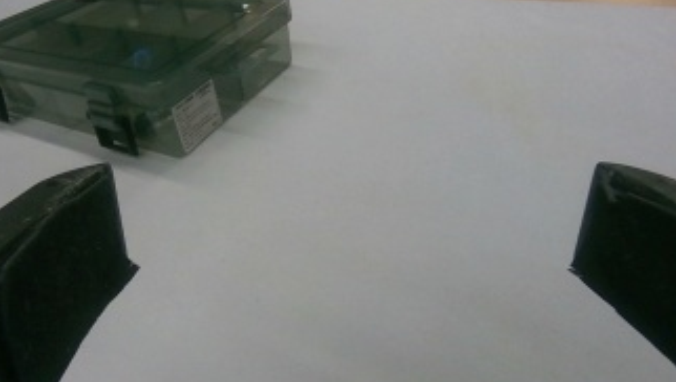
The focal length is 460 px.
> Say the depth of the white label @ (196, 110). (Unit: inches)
That's 9.8 inches.
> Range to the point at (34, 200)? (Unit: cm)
The camera is 7.1 centimeters from the point at (34, 200).
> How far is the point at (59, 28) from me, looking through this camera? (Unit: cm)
31.1 centimeters.
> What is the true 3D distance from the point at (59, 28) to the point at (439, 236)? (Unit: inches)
11.7 inches
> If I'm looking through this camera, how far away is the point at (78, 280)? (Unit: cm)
Depth: 7.3 centimeters.
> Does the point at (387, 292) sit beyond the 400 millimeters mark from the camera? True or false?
False.
